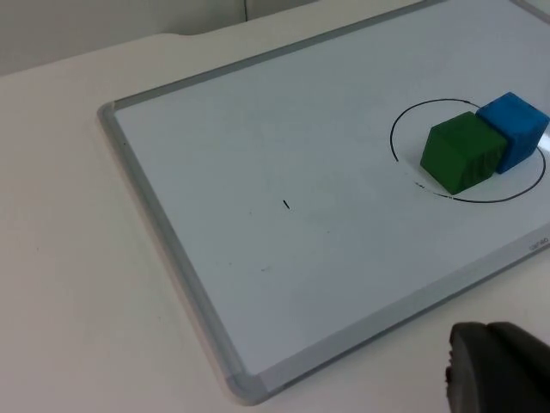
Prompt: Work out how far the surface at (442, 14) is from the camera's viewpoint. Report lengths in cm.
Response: 72.3

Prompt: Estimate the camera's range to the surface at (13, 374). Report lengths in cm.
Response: 40.7

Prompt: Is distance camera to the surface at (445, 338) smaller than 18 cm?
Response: No.

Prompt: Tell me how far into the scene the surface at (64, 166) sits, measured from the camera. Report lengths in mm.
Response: 557

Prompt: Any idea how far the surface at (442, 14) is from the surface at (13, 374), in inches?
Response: 26.0

